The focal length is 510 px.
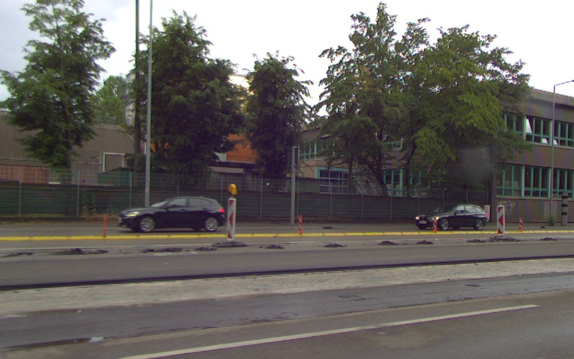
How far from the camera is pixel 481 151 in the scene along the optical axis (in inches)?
1394

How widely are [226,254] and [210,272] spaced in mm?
2135

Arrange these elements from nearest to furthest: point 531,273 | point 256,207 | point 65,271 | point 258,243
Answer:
point 65,271 → point 531,273 → point 258,243 → point 256,207

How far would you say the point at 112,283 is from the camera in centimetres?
813

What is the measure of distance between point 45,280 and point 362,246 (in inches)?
334

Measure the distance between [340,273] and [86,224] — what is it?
15594 millimetres

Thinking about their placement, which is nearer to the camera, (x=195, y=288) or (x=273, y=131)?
(x=195, y=288)

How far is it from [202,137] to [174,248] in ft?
53.4

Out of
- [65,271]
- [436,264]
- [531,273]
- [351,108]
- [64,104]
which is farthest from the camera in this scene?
[351,108]

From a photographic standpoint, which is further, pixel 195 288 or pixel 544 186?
pixel 544 186

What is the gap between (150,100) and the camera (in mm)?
26997

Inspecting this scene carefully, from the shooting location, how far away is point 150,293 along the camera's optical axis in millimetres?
7605

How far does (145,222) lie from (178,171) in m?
7.95

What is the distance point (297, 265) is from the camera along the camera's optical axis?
10360mm

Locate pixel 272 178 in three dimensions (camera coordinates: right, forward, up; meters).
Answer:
(-0.89, 30.97, 0.04)

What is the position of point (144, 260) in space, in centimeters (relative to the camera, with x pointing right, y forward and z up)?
(-283, 1004, -154)

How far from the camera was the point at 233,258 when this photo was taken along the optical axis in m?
11.1

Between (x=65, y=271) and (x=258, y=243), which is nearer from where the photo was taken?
(x=65, y=271)

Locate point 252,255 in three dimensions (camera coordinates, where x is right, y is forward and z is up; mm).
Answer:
(-782, 11486, -1644)

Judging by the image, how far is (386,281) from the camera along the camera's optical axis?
936 cm

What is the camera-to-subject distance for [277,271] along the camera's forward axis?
9.74 metres

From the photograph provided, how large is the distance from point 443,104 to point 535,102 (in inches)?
442

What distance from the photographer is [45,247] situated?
1225cm
